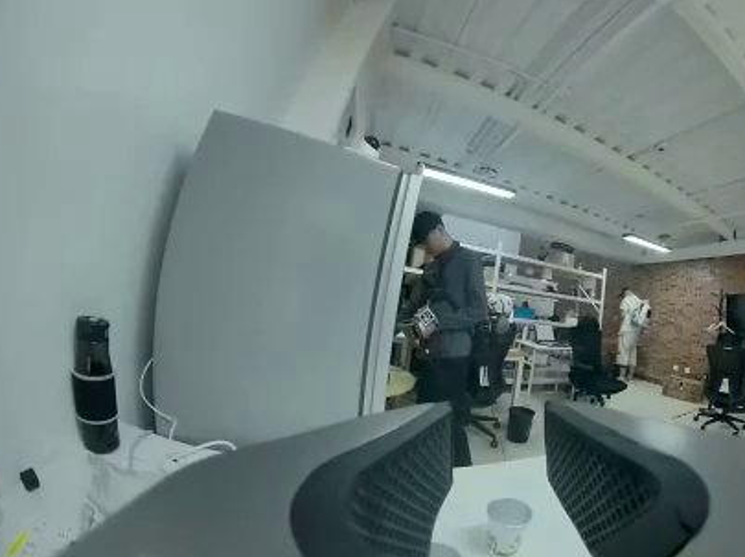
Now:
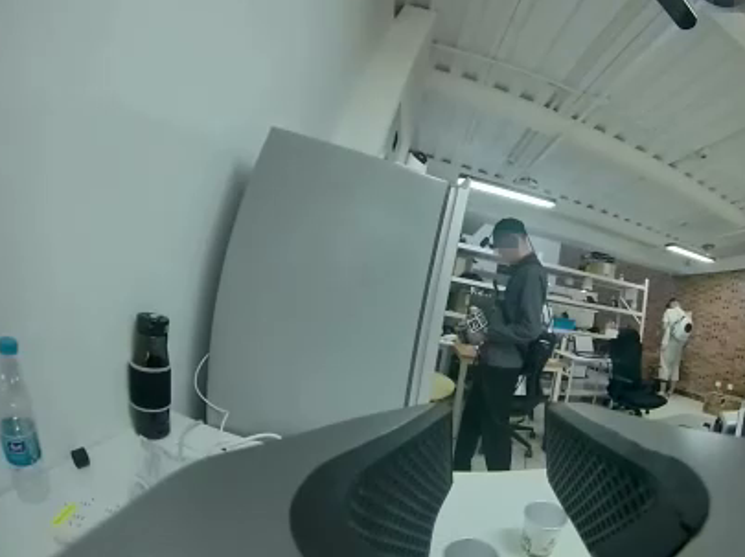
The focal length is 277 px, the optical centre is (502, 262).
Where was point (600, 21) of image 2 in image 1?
[565, 11]
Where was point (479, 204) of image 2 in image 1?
[436, 194]
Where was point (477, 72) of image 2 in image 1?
[437, 58]
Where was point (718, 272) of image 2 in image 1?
[673, 261]
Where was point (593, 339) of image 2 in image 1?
[553, 327]
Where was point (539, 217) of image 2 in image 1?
[498, 207]
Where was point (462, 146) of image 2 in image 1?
[420, 133]
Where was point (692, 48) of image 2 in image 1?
[656, 42]
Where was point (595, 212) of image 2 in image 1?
[554, 202]
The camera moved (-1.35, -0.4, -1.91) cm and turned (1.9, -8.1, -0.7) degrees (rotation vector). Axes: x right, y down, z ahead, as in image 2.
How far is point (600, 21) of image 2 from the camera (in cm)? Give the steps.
In image 1: (565, 11)
Lens distortion: too large to triangulate
Depth by eye ≈ 136.8 cm
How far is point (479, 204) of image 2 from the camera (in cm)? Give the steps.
In image 1: (436, 194)
Lens distortion: small
With the camera's turn undone = (436, 194) rotated by (-1.9, 8.1, 0.7) degrees = (477, 205)
Shift in x = 477 - 479 = -2 px, too small to triangulate
Depth by eye ≈ 412.3 cm
